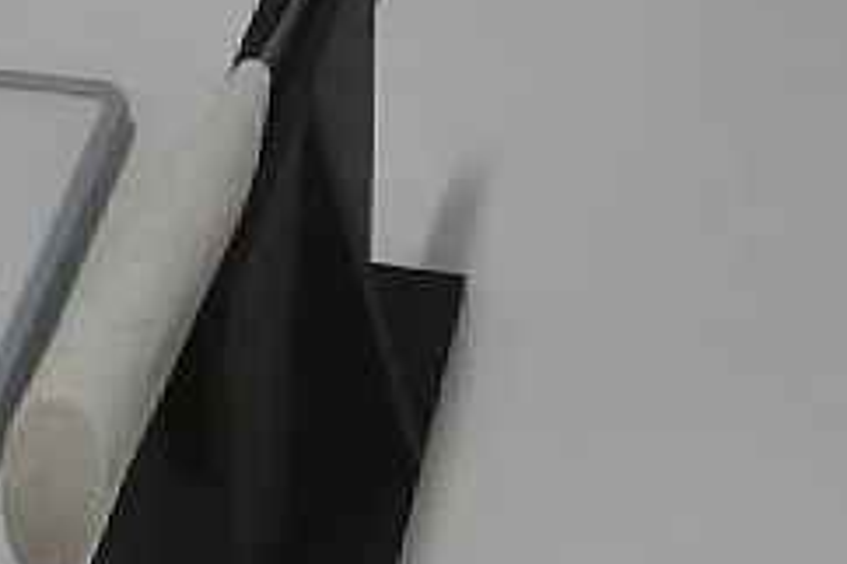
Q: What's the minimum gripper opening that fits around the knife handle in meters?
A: 0.02 m.
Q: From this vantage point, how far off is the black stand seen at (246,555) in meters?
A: 0.39 m.
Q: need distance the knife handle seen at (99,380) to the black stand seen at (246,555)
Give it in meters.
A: 0.11 m.
